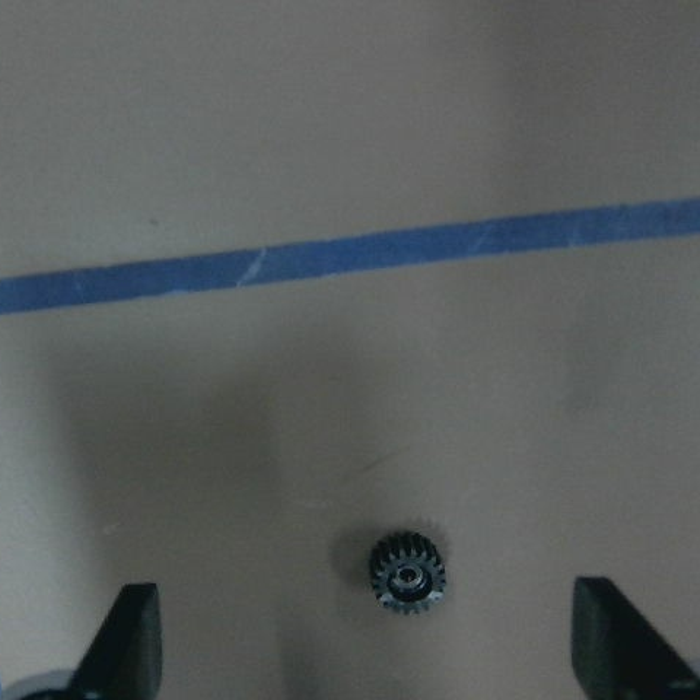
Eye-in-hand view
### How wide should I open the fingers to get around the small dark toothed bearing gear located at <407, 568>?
2.2 cm

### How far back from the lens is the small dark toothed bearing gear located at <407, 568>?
19.9 cm

